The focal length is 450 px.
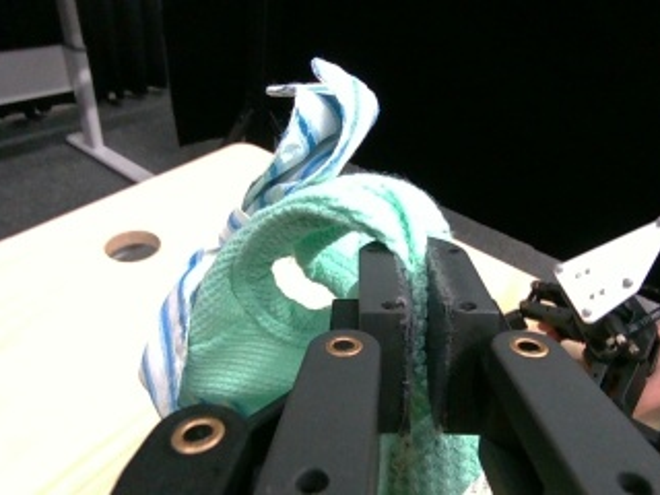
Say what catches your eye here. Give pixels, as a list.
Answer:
- mint-green cloth [273, 310]
- striped cloth [318, 124]

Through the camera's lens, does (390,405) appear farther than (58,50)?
No

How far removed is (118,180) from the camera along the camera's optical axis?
1.696 metres

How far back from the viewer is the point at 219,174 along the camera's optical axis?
22.62 inches

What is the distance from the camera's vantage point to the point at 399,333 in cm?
7.7

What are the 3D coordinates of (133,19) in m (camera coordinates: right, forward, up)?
(-0.852, 2.023, 0.994)

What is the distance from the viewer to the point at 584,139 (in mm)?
762

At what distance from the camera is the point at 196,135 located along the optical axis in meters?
1.653

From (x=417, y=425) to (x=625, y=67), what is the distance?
0.821 metres

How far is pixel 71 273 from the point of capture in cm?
41.3

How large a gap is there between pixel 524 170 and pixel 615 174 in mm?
165

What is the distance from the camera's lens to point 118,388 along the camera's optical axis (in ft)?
1.093

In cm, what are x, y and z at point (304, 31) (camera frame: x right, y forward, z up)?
(-6.5, 118.5, 56.7)

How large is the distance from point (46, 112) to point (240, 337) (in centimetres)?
227.6

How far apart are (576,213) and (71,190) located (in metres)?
1.573

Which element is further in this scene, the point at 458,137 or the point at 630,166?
the point at 458,137

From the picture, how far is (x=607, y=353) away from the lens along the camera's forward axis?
1.013ft

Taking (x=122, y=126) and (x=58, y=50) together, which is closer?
(x=58, y=50)
